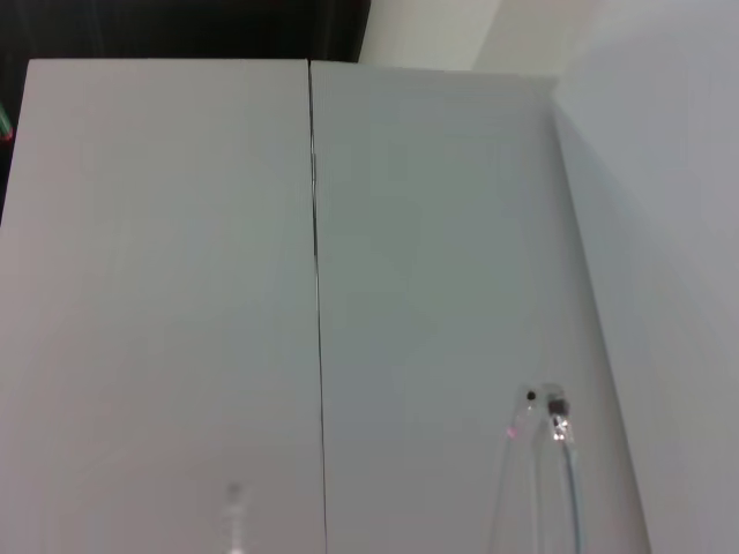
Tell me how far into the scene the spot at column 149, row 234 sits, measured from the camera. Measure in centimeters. 87.9 cm
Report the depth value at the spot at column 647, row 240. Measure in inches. 32.3 in
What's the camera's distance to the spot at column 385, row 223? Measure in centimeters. 94.7 cm
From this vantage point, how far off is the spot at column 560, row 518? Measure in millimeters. 823 mm
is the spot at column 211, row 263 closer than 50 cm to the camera no
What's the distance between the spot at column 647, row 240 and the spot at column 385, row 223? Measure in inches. 13.0 in
